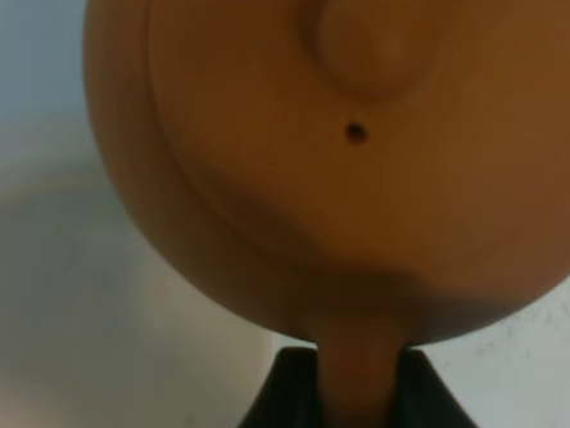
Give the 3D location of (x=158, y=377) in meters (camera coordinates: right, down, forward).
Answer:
(-0.041, 0.053, 0.263)

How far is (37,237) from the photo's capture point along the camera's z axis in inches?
9.89

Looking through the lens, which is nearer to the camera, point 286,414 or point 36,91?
point 286,414

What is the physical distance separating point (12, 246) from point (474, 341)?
15.0 centimetres

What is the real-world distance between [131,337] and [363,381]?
6.83 inches

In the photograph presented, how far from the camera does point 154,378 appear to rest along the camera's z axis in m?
0.263

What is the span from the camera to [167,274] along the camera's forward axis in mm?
249

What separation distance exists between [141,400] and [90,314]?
0.113 ft

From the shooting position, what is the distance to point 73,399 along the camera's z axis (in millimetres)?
270

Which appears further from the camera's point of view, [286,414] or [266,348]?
[266,348]

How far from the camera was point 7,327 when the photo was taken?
10.40 inches

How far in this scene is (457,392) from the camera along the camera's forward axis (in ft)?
0.848

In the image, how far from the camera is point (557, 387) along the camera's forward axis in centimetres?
25.4

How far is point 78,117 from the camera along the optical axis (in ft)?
0.786

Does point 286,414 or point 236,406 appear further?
point 236,406

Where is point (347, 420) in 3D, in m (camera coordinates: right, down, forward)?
(0.008, 0.025, 0.097)

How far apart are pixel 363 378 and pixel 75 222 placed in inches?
6.67

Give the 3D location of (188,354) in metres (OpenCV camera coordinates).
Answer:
(-0.031, 0.045, 0.259)

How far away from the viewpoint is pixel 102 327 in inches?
10.20

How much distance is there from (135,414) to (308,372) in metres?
0.186

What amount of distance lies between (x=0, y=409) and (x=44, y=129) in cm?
10.1
